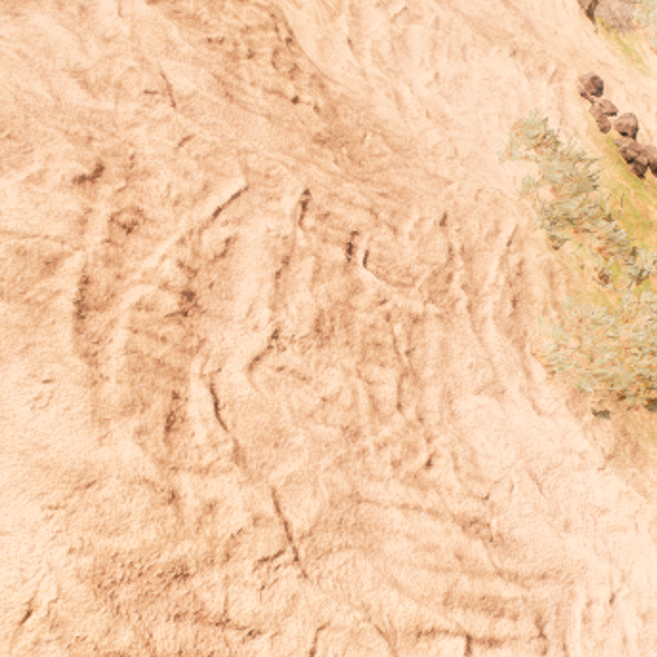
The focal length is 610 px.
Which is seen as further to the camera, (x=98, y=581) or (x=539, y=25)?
(x=539, y=25)

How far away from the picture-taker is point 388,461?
1.73 metres

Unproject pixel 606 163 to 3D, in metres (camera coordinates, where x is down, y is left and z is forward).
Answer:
(-1.00, -1.65, 3.80)

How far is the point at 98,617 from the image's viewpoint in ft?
3.69

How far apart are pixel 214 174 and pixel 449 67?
1.84 metres

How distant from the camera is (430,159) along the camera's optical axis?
266 cm

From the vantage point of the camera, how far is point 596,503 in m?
2.17

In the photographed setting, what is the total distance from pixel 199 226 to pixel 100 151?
336mm

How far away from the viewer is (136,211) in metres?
1.63

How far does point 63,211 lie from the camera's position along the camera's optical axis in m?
1.48

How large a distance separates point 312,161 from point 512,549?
55.7 inches

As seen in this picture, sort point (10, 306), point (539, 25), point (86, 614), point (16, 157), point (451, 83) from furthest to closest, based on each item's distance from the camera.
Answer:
1. point (539, 25)
2. point (451, 83)
3. point (16, 157)
4. point (10, 306)
5. point (86, 614)

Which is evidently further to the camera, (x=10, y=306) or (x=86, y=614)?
(x=10, y=306)

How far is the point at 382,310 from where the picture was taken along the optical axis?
198cm

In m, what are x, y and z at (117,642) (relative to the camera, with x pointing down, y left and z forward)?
(0.59, 0.40, 1.12)

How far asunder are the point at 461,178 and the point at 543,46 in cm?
219

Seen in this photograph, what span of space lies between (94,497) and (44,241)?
0.61m

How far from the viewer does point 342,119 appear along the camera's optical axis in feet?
7.89

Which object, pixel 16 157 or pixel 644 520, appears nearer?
pixel 16 157

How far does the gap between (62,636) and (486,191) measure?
234cm

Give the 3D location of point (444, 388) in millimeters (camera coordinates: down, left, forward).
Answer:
(192, -364, 2010)

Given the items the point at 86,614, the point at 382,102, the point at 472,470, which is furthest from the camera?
the point at 382,102

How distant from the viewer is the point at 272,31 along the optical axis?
2404 millimetres
